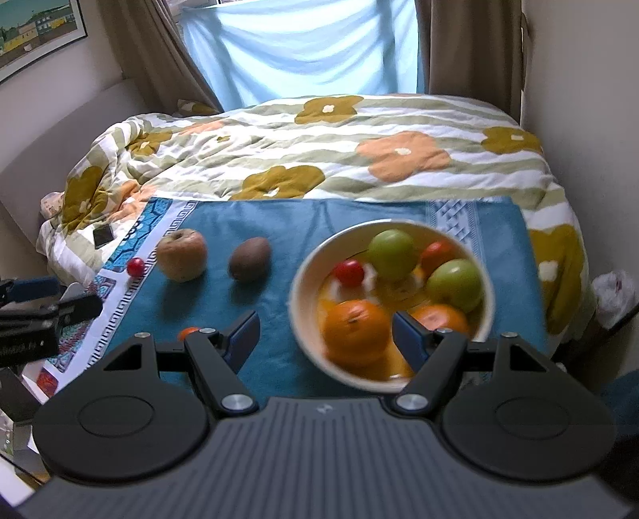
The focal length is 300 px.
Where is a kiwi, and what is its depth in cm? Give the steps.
Position in the image: (249, 264)
Edge pixels: (249, 239), (249, 282)
Span in pixels = 282 − 239 = 43 px
Real span ≈ 5.2 cm
Depth = focal length × real span ÷ span in pixels = 300 × 5.2 ÷ 43 = 36.3 cm
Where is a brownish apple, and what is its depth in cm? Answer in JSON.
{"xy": [180, 251], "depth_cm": 33.4}
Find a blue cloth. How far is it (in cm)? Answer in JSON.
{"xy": [258, 51], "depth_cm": 134.5}
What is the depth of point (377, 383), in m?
0.216
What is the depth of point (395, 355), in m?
0.254
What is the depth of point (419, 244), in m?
0.327
